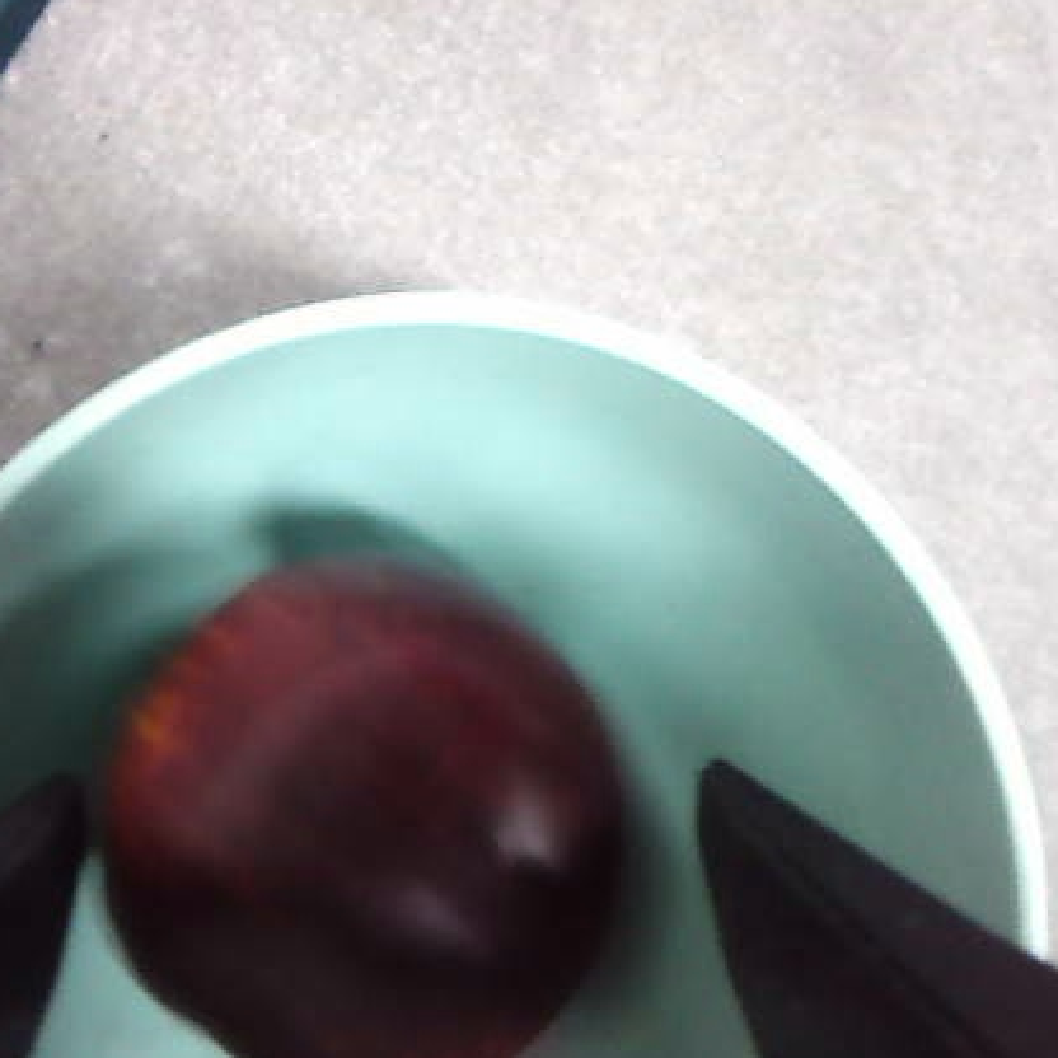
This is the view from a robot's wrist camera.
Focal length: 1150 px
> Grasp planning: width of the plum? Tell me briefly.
Probably around 5.4cm.
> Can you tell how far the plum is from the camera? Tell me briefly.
It's roughly 10.7cm from the lens.
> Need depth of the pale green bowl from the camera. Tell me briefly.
Somewhere near 12.2cm.
